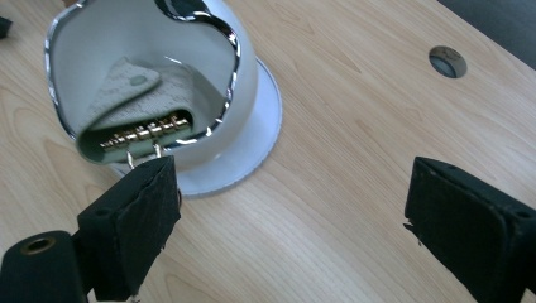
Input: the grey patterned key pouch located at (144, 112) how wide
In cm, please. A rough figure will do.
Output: Close to 6 centimetres.
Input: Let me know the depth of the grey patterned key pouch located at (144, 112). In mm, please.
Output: Roughly 150 millimetres from the viewpoint.
